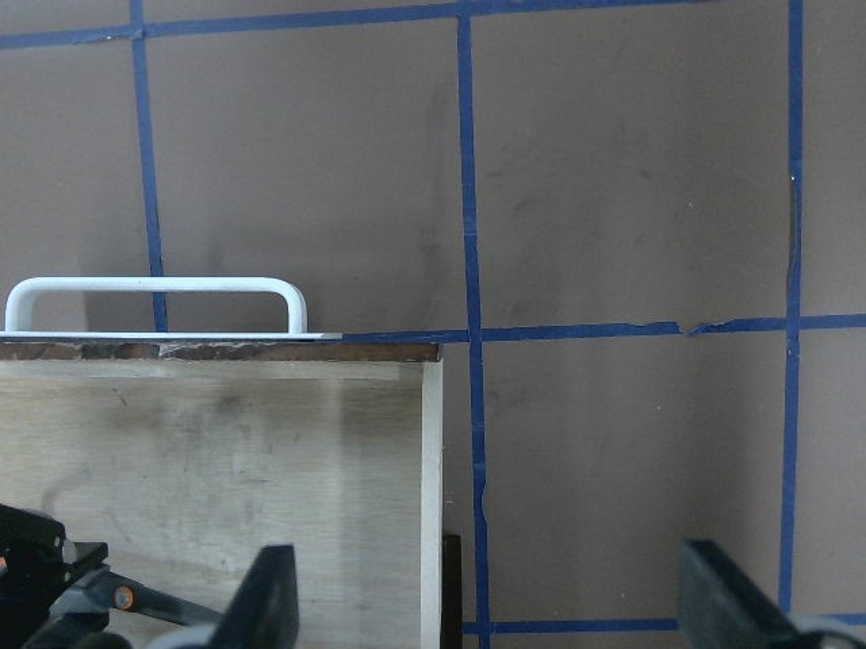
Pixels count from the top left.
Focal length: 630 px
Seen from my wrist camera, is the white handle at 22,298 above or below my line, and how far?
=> 56mm up in the wrist view.
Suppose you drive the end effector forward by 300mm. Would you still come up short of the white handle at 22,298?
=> no
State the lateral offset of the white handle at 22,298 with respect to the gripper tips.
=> Best guess: 243mm left.
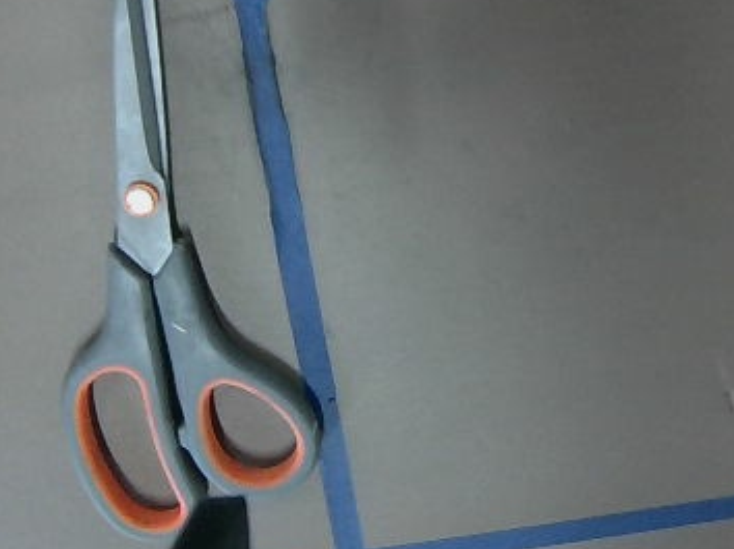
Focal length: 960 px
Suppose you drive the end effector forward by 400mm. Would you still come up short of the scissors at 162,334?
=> no
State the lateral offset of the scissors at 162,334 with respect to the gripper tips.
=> Best guess: 108mm left.
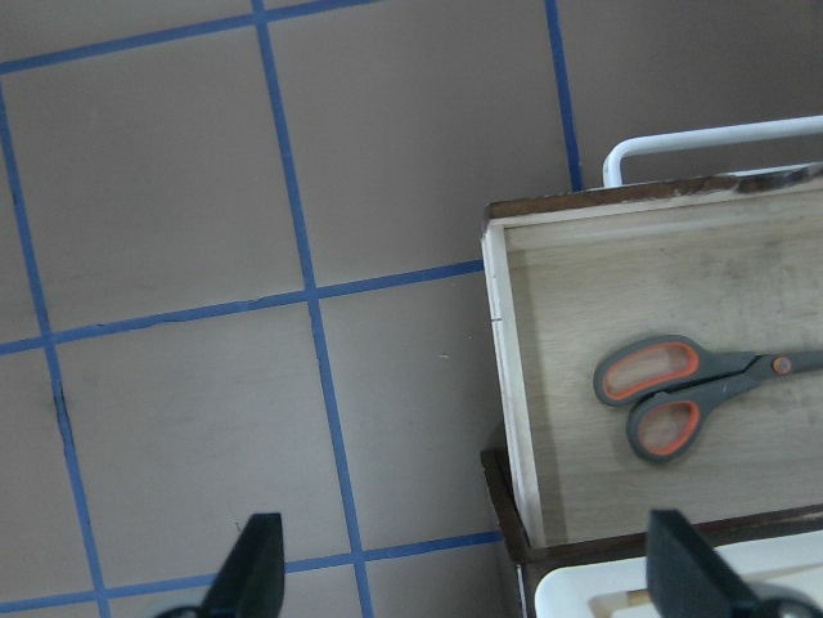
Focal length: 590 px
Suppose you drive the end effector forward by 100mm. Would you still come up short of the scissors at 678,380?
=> yes
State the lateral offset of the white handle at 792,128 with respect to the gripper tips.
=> Best guess: 219mm right.
